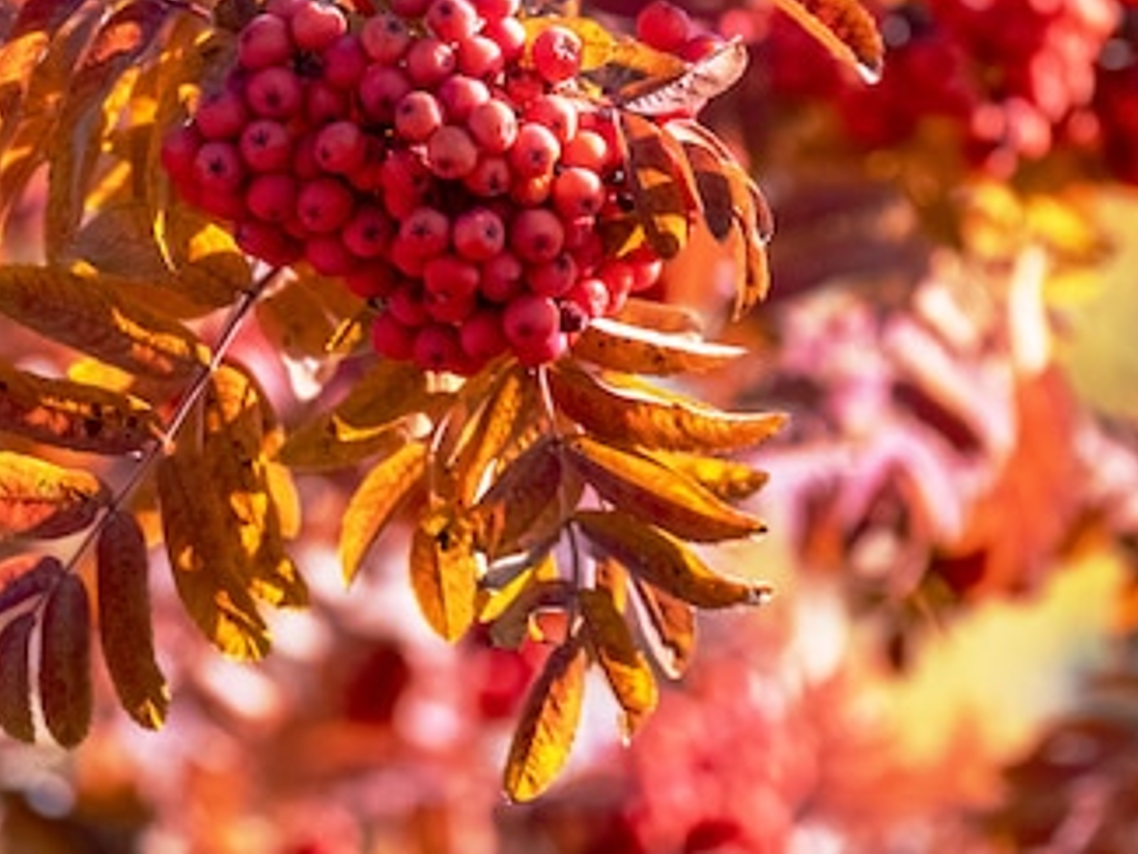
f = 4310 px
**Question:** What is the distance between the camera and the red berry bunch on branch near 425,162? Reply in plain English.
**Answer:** From the lens, the red berry bunch on branch near 425,162 is about 70.1 centimeters away.

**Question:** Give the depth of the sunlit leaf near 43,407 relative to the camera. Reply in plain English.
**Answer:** The sunlit leaf near 43,407 lies at roughly 73.8 centimeters from the camera.

